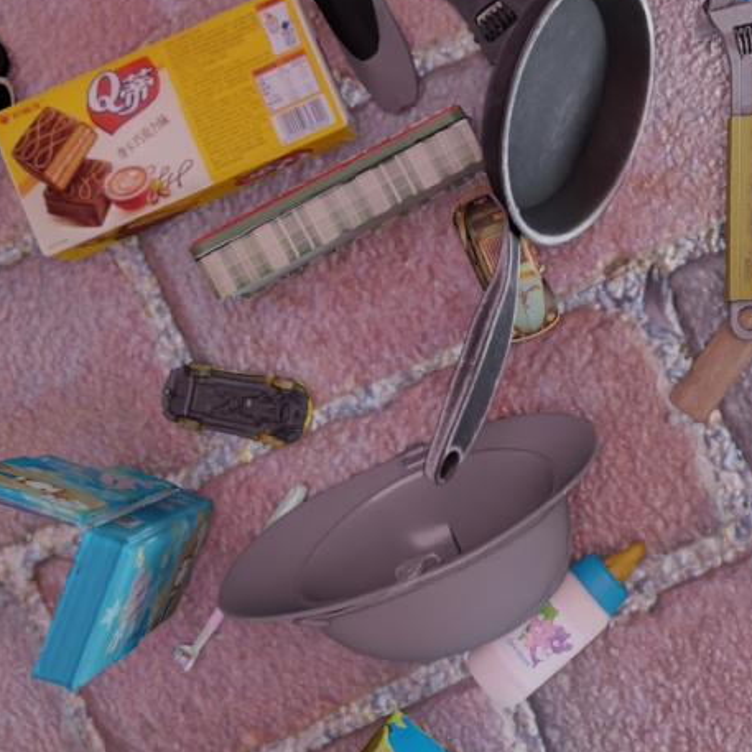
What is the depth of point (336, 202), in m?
1.002
